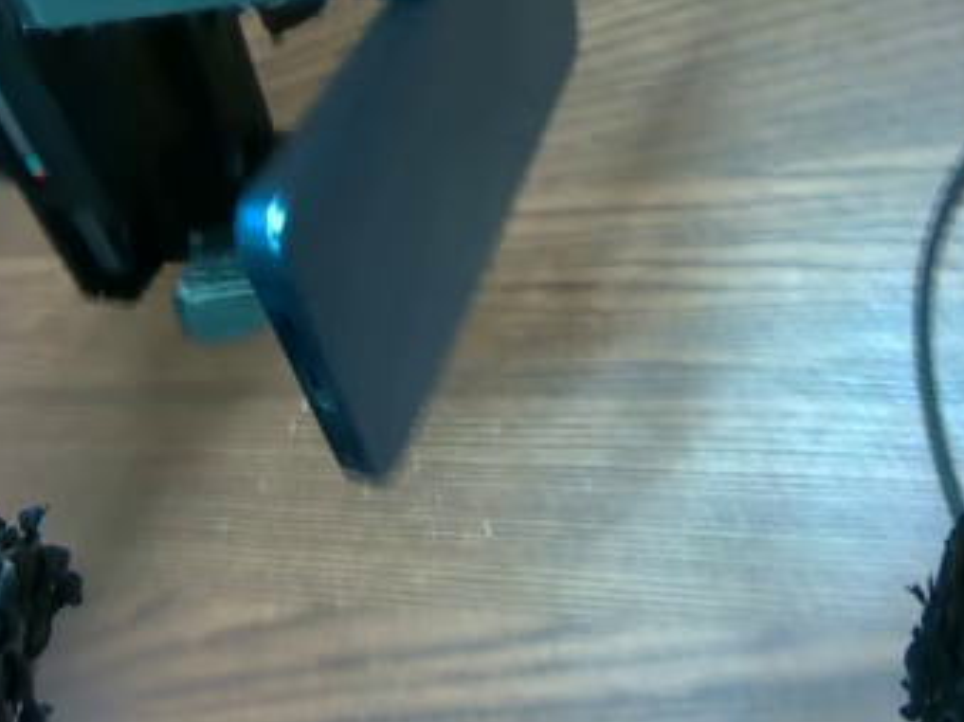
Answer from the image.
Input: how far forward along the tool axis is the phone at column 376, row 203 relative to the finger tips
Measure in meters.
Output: About 0.077 m.
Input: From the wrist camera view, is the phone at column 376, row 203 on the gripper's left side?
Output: Yes.
